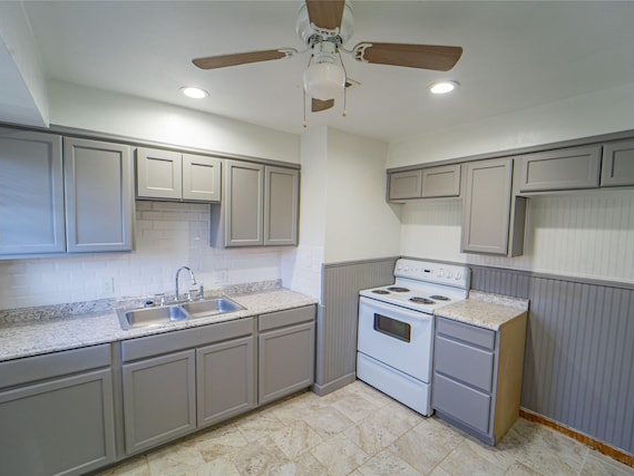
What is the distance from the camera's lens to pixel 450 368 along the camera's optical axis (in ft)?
8.06

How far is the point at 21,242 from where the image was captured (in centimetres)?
181

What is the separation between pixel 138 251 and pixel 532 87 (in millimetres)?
3142

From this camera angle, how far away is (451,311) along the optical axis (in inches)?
98.5

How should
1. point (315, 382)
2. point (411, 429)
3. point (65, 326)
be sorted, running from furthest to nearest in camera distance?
point (315, 382)
point (411, 429)
point (65, 326)

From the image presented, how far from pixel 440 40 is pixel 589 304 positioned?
2.24 metres

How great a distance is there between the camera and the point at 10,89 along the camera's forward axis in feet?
4.49

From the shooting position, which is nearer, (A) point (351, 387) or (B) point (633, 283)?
(B) point (633, 283)

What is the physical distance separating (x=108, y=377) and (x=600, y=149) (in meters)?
3.53

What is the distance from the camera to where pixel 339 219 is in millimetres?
2934

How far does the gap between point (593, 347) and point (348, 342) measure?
76.8 inches

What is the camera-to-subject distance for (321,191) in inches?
112

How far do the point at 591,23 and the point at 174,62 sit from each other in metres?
2.09

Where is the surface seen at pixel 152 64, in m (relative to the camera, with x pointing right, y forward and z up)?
(-0.97, 1.73, 1.02)

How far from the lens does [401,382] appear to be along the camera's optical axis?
2.76 meters

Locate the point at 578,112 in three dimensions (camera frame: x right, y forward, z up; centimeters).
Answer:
(184, 215, 88)

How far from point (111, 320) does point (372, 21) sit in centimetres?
246

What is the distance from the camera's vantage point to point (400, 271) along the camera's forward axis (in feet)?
11.3

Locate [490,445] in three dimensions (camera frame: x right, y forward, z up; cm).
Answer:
(131, 229, -157)

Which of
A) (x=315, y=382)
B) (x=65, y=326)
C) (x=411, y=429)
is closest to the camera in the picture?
(x=65, y=326)

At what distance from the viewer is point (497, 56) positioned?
5.32ft

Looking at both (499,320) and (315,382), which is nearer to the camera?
(499,320)

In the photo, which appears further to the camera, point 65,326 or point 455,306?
point 455,306
